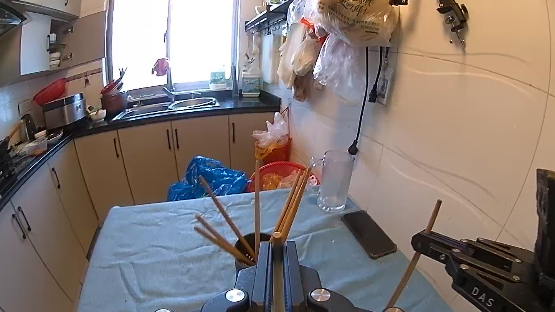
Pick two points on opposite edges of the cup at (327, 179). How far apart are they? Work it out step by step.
Real size ≈ 16.6 cm
Endpoints: (322, 209), (334, 150)
Apparent size = √((334 - 322)² + (209 - 150)²) = 60 px
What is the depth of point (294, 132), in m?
1.35
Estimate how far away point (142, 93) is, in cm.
167.0
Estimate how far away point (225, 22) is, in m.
1.63
